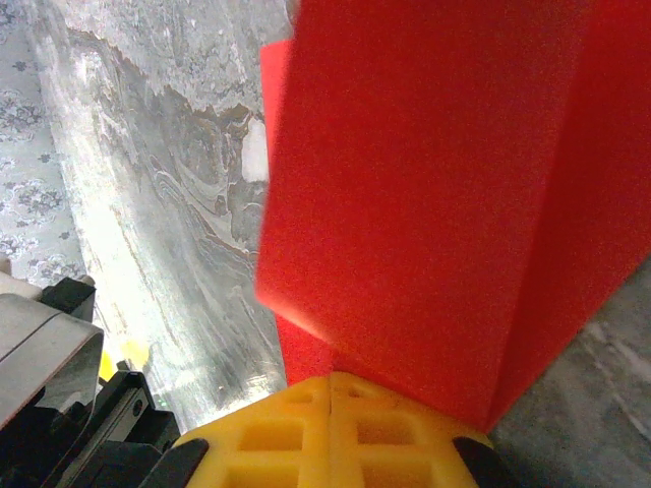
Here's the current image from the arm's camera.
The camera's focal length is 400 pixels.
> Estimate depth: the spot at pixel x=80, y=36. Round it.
around 23 cm
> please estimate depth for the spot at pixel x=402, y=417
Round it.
around 7 cm
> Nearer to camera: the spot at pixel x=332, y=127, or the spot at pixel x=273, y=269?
the spot at pixel x=332, y=127
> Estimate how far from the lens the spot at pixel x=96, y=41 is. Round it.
around 21 cm
